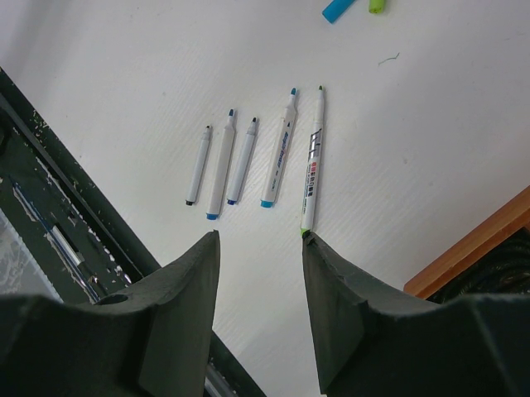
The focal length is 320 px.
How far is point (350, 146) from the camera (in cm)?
27.5
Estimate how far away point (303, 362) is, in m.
0.301
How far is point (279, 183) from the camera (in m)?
0.302
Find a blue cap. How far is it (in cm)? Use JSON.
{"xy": [332, 11], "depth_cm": 27.0}
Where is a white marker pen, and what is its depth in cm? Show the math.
Position in the image: (269, 193)
Opposite edges: (266, 207), (295, 90)
Size in the image = sqrt((295 - 266)**2 + (207 - 90)**2) = 121 px
Real size ~ 10.9 cm
Depth = focal length * real size / size in the image = 320 * 10.9 / 121 = 28.8 cm
